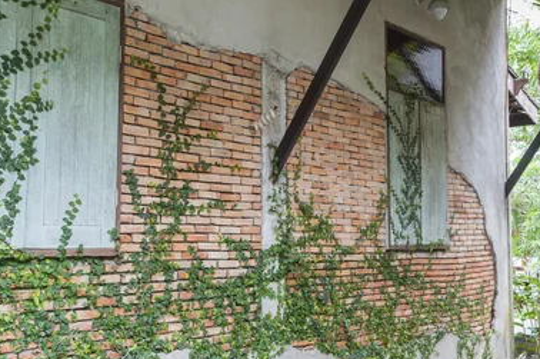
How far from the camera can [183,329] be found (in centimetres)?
378

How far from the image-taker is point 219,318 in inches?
158

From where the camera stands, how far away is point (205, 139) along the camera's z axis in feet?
13.2

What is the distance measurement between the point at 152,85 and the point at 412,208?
3.14m

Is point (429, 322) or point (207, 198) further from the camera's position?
point (429, 322)

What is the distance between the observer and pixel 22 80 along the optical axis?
3109 millimetres

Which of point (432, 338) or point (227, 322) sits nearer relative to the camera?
point (227, 322)

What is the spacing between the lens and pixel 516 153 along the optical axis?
632 inches

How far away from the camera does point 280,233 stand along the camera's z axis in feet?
14.8

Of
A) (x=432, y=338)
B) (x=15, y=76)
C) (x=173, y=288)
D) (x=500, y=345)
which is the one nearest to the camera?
(x=15, y=76)

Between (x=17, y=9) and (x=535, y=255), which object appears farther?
(x=535, y=255)

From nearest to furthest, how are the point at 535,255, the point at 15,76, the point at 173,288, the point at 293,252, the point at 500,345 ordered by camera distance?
the point at 15,76, the point at 173,288, the point at 293,252, the point at 500,345, the point at 535,255

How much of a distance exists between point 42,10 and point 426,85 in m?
4.17

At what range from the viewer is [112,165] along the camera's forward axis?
3.48 meters

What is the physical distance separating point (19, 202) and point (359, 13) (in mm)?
2619

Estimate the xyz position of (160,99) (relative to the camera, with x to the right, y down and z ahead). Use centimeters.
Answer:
(-67, -49, 377)

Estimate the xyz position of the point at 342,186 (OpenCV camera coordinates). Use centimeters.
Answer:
(59, 6, 513)

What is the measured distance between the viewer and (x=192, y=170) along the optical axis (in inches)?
155

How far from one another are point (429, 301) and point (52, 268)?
402cm

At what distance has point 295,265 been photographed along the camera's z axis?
15.1 ft

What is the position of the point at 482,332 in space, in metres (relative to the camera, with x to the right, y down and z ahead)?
(2.29, 1.65, 6.87)

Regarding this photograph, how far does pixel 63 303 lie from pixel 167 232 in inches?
31.1

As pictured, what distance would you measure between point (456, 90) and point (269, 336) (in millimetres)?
3802
